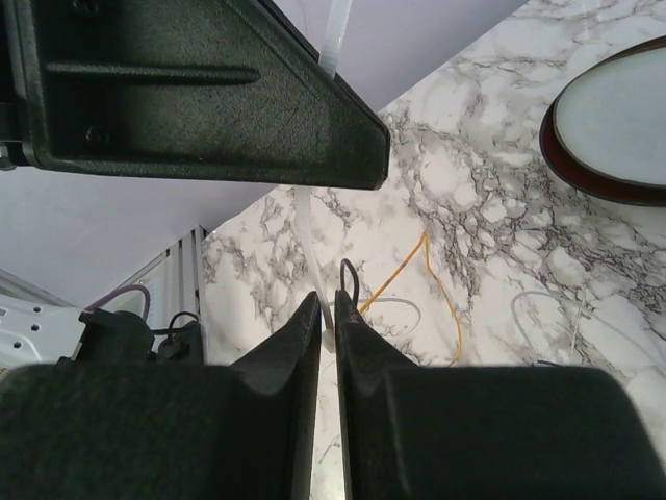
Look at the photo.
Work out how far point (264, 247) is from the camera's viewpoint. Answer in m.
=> 0.584 m
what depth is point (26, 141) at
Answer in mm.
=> 96 mm
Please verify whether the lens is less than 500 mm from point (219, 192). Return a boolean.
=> false
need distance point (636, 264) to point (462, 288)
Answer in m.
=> 0.133 m
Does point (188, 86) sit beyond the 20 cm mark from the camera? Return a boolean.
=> false
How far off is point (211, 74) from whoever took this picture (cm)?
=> 9.2 cm
